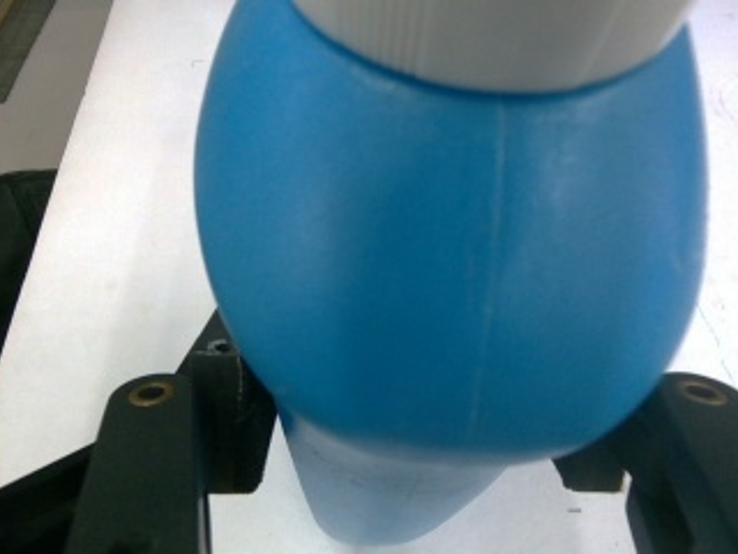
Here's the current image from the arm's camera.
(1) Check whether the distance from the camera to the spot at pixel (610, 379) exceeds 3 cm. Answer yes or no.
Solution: Yes
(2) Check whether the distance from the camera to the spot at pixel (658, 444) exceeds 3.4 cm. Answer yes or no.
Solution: Yes
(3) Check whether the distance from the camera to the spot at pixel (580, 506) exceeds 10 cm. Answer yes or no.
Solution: Yes
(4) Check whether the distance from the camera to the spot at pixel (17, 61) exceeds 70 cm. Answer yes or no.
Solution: Yes
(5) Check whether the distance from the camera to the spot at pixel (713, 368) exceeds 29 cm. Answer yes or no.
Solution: No
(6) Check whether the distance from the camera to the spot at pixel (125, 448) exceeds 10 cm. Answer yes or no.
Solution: No
